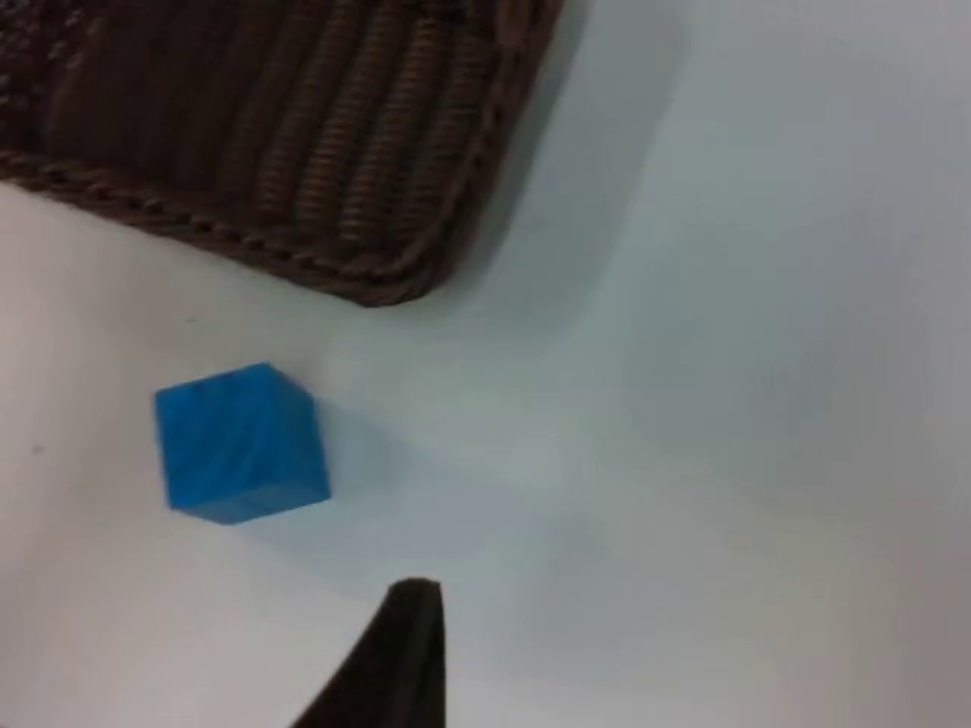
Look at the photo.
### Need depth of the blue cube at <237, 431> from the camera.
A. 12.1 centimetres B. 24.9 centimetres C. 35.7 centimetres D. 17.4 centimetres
C

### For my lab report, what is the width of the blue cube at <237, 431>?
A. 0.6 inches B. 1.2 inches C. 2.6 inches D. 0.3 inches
C

